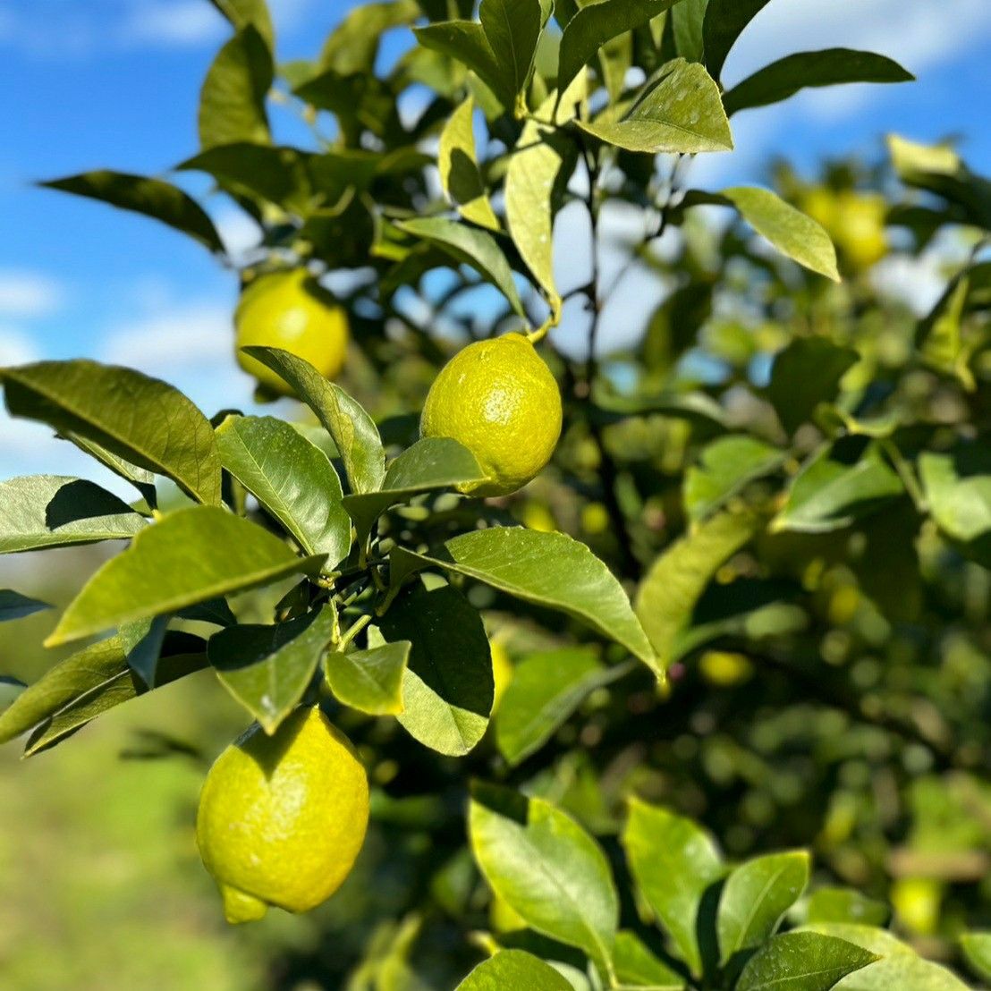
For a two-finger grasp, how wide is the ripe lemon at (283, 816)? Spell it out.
seven centimetres
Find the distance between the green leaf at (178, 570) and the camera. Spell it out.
fifty-two centimetres
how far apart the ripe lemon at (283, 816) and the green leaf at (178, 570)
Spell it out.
twelve centimetres
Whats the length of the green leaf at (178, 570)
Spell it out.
ten centimetres
